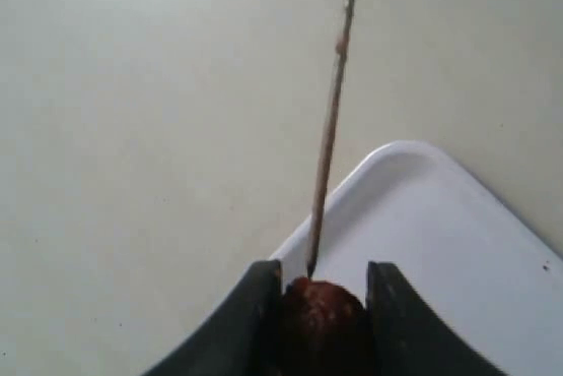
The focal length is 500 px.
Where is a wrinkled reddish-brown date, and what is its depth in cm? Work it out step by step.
Pixel: (326, 334)
Endpoints: (279, 347), (371, 351)
Span in the image = √((371 - 279)² + (351 - 347)²) = 92 px
Real span ≈ 2.0 cm
Depth = focal length · real span / span in the image = 500 · 2.0 / 92 = 10.9 cm
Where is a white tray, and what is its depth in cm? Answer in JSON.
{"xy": [409, 208], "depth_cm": 25.6}
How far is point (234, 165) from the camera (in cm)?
29.6
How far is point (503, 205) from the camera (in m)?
0.24
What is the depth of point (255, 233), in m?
0.29
